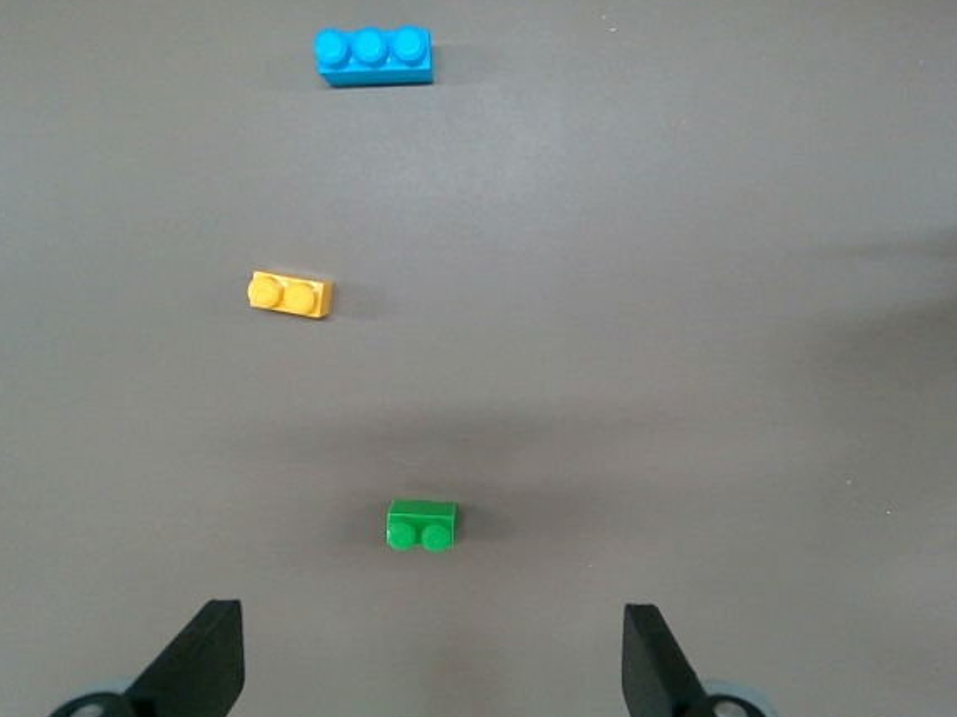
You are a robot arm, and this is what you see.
Q: How much length does the green brick have?
A: Roughly 6.4 centimetres.
